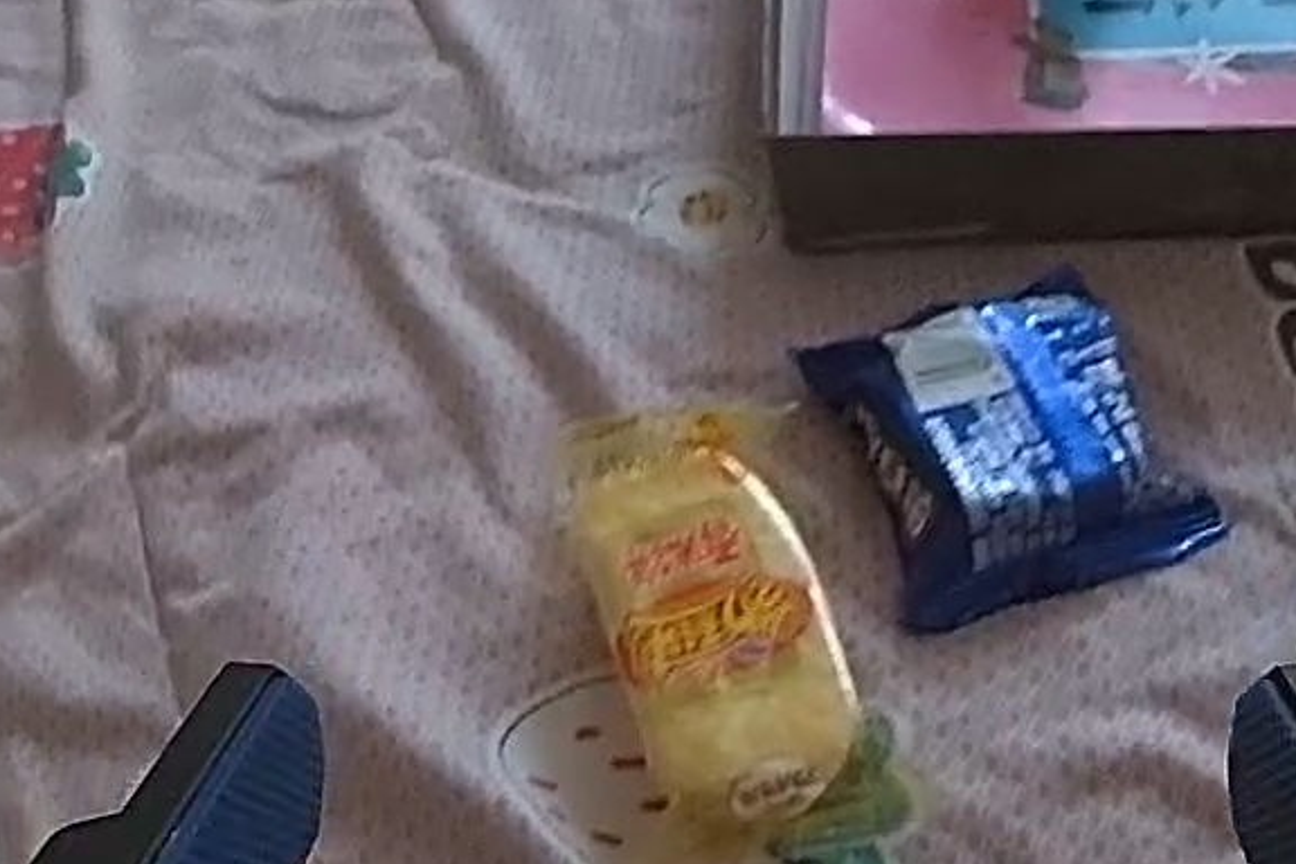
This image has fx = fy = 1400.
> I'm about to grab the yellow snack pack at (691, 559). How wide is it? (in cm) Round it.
Approx. 4 cm
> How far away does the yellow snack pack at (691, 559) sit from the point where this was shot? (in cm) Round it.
Approx. 26 cm
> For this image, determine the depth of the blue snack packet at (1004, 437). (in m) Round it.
Approx. 0.27 m
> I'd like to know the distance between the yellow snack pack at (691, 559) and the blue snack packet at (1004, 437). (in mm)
Approx. 67 mm
